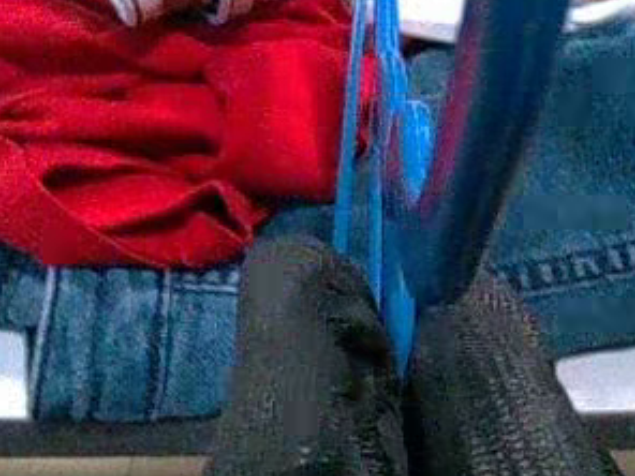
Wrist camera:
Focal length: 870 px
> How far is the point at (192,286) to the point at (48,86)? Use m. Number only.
0.088
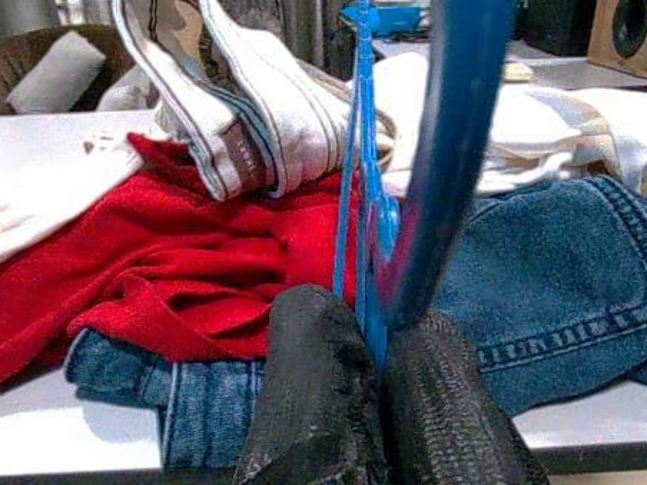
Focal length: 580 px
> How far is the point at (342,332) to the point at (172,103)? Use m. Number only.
0.204
